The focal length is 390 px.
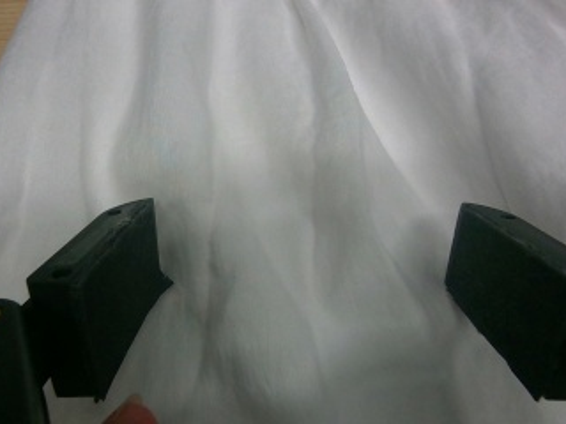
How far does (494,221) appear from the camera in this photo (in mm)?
84

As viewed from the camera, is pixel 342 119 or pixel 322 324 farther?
pixel 342 119

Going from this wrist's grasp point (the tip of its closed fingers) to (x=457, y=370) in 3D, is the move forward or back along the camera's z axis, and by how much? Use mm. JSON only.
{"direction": "back", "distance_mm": 21}

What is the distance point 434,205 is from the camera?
11.9cm

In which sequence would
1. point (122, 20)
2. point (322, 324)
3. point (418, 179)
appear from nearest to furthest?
point (322, 324) → point (418, 179) → point (122, 20)

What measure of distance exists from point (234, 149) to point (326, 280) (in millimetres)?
52

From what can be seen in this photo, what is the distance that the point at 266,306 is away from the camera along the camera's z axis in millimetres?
96

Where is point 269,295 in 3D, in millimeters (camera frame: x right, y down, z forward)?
(-3, 21, 97)

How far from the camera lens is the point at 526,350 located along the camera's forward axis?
2.91 inches

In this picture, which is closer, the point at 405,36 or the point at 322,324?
the point at 322,324

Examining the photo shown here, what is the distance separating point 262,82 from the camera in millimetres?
143

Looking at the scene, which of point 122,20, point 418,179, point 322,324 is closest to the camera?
point 322,324

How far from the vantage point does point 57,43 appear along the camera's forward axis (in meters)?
0.144

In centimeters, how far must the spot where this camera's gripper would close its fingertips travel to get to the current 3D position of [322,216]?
0.9

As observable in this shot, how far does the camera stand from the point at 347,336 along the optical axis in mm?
94

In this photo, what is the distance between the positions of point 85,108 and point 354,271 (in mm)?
104

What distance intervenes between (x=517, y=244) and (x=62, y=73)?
151 millimetres

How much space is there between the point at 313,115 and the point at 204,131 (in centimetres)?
3.8

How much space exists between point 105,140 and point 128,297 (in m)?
0.063

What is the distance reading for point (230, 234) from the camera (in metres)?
0.106

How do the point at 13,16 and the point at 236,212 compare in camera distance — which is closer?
the point at 236,212

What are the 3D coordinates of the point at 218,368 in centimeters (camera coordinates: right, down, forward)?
(-1.5, 3.7, 9.1)

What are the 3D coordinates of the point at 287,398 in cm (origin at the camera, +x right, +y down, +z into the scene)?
(0.1, 4.2, 8.7)

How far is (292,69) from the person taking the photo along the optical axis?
146 millimetres

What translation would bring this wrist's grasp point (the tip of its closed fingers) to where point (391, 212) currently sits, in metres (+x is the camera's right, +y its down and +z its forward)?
(0.027, -0.007, 0.001)

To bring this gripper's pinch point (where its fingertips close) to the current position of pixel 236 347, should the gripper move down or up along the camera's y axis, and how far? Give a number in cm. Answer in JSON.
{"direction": "down", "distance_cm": 2.5}

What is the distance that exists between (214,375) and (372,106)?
0.106 meters
